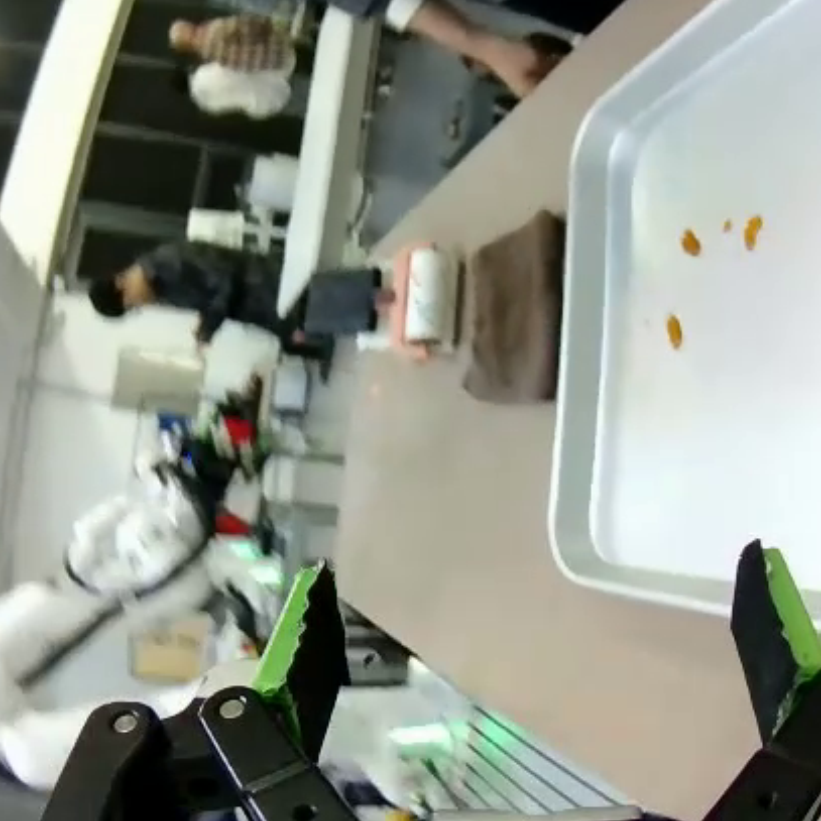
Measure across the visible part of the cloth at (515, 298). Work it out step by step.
Physical span ≈ 16.0 cm
Endpoints: (510, 403), (519, 228)
Apparent span = √((519 - 510)² + (403 - 228)²) = 175 px
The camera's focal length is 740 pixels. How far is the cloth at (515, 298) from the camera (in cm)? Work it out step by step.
Distance = focal length × physical span / apparent span = 740 × 16.0 / 175 = 67.7 cm
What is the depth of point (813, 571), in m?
0.299
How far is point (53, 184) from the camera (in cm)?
528.3
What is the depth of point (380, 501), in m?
1.004
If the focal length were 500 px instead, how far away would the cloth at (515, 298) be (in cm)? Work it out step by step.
Distance = focal length × physical span / apparent span = 500 × 16.0 / 175 = 45.7 cm
